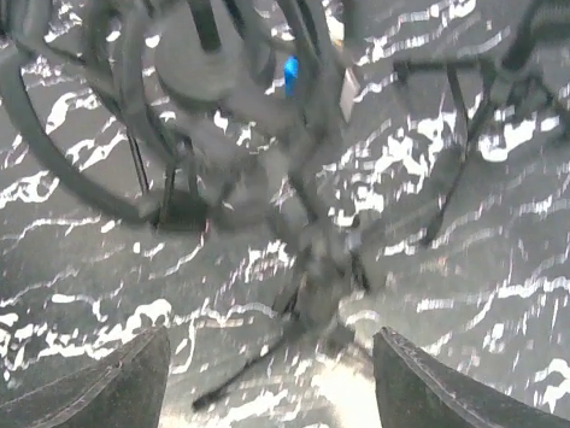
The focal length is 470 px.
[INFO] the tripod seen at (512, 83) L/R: right
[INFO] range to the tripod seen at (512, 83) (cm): 29
